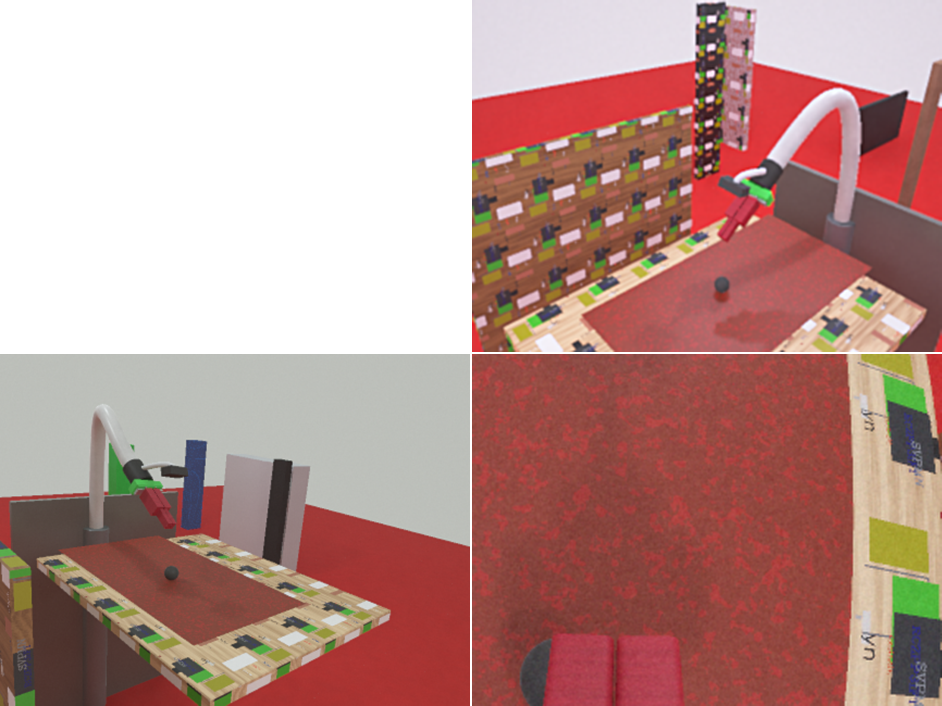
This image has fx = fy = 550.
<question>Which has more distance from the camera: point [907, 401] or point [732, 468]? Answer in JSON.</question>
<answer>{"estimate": "point [907, 401]"}</answer>
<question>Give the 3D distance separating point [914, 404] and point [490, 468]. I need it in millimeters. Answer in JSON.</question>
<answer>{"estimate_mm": 304}</answer>
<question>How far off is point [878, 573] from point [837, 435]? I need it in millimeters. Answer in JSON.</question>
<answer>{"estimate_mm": 95}</answer>
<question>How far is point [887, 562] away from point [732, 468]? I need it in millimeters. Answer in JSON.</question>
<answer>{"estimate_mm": 116}</answer>
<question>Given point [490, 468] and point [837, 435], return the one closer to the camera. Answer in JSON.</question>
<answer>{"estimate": "point [490, 468]"}</answer>
